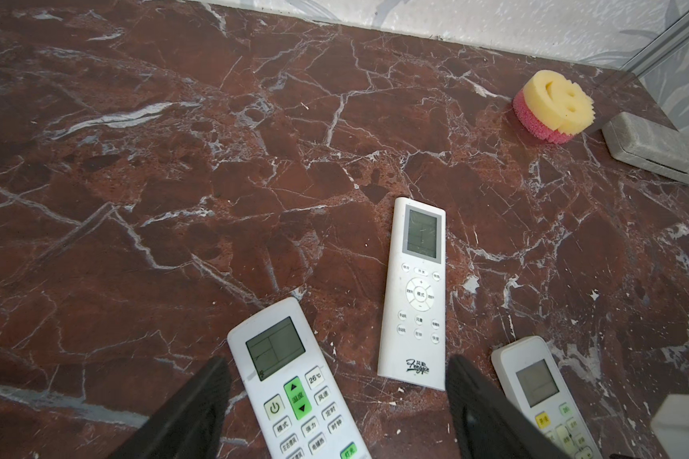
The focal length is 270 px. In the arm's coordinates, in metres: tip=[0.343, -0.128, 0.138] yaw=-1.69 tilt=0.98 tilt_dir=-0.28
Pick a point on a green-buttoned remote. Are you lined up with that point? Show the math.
Green-buttoned remote: pixel (291, 378)
Spot straight below the gripper: (299, 373)
Error right in the image ≈ -0.005 m
Error up in the image ≈ -0.003 m
Image right, in the arm's axes = (cos(yaw), sin(yaw)) = (cos(-1.69), sin(-1.69)) = (-0.119, -0.993)
Image up, in the arm's axes = (-sin(yaw), cos(yaw)) = (0.993, -0.119)
Move = error right × image right + error up × image up = -0.005 × (-0.119, -0.993) + (-0.003) × (0.993, -0.119) = (-0.002, 0.005) m
Target = tip + move = (0.343, -0.128) + (-0.002, 0.005) = (0.341, -0.123) m
Distance to move = √((-0.002)² + 0.005²) = 0.005 m
Lined up (within 0.02 m)? 0.005 < 0.02, so yes
